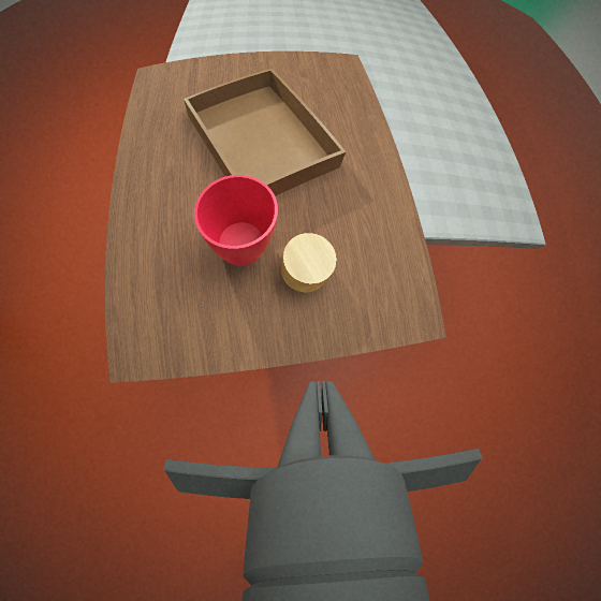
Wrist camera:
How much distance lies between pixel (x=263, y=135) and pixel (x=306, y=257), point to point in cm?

Approx. 21.3 centimetres.

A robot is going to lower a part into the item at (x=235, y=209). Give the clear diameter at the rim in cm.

Approx. 7.5 centimetres.

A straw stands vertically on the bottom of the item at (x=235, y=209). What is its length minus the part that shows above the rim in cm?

Approx. 8.5 centimetres.

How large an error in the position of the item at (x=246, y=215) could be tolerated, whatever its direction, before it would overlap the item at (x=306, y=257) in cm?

Approx. 1.8 centimetres.

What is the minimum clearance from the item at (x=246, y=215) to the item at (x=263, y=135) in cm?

Approx. 1.2 centimetres.

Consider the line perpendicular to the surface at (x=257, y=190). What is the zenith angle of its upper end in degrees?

Approx. 87 deg.

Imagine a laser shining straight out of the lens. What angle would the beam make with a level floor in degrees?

Approx. 77 deg.

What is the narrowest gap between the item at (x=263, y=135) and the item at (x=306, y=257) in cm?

Approx. 7.6 centimetres.

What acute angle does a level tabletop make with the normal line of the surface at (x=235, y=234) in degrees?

Approx. 90 deg.

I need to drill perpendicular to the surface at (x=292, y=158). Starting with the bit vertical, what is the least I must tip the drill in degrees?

Approx. 0 deg.

